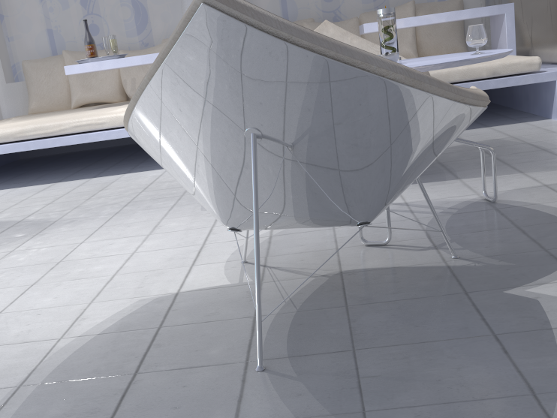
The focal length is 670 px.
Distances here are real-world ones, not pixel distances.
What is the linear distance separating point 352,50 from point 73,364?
93 cm

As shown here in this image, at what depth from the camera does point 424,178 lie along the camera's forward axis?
2.98m

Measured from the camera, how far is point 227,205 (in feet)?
5.25

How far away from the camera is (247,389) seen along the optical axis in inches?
50.7

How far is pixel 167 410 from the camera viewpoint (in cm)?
125

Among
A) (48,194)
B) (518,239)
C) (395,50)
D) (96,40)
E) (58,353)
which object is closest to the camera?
(58,353)

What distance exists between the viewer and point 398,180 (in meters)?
1.48

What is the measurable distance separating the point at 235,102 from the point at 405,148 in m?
0.38

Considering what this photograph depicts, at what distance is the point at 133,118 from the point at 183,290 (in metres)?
0.60

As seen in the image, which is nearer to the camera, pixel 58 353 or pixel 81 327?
pixel 58 353

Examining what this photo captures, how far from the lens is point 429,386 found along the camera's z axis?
120 cm

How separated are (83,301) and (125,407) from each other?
2.42ft

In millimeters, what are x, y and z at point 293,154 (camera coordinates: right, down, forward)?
(31, -114, 1418)

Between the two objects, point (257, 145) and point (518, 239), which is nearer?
point (257, 145)

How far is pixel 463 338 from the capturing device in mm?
1377

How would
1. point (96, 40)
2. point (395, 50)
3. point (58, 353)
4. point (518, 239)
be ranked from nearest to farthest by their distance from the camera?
point (58, 353) → point (518, 239) → point (395, 50) → point (96, 40)

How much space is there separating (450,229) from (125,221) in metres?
1.48

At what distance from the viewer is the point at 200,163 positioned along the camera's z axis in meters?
1.53

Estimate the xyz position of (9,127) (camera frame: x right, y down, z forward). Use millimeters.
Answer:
(-1737, -522, 4335)

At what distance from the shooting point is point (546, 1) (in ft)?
14.3

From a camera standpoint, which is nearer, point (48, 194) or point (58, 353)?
point (58, 353)

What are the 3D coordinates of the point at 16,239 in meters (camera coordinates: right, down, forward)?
(-1.14, 0.13, 2.90)

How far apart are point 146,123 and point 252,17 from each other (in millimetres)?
417
